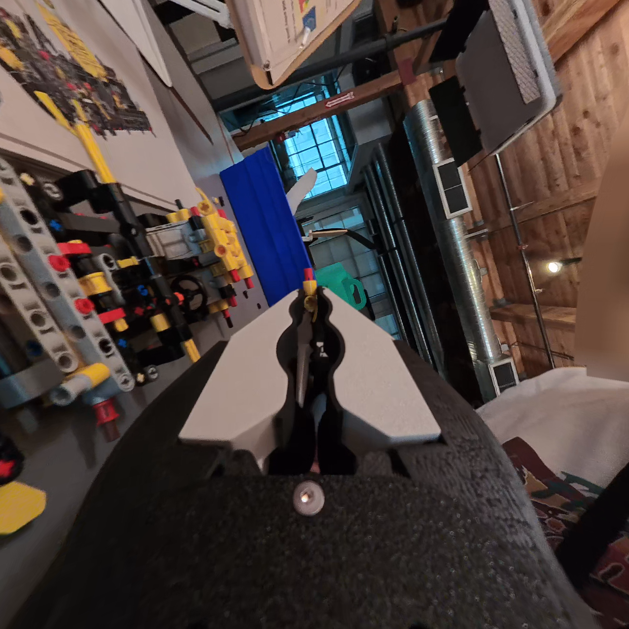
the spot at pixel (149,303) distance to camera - 0.12 m.
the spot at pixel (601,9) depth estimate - 1.88 m.
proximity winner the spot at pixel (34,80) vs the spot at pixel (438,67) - The spot at pixel (34,80).
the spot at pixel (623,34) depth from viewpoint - 1.90 m.
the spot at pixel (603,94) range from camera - 2.12 m.
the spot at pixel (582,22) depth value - 1.95 m.
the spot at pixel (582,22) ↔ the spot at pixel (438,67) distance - 2.21 m.
